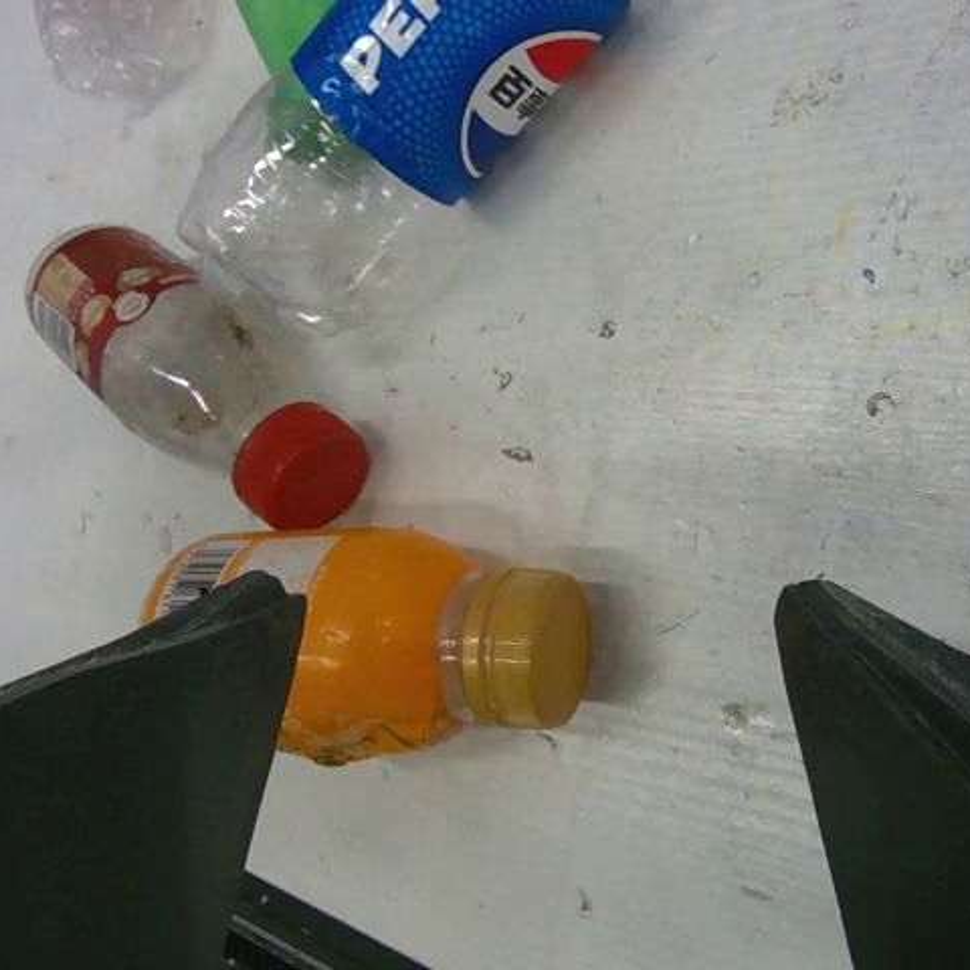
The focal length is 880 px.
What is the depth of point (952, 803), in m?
0.087
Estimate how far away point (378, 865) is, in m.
0.275
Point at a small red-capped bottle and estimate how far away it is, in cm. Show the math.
Pixel: (176, 364)
Edges: (140, 436), (245, 327)
Size in pixels = √((245 − 140)² + (436 − 327)²) = 151 px
Real size ≈ 5.2 cm
Depth = focal length × real size ÷ size in pixels = 880 × 5.2 ÷ 151 = 30.3 cm
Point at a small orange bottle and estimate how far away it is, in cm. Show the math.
Pixel: (443, 637)
Edges: (362, 527), (373, 753)
Size in pixels = √((373 − 362)² + (753 − 527)²) = 226 px
Real size ≈ 5.9 cm
Depth = focal length × real size ÷ size in pixels = 880 × 5.9 ÷ 226 = 23.0 cm
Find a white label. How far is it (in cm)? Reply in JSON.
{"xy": [51, 322], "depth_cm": 30.9}
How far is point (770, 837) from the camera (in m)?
0.208
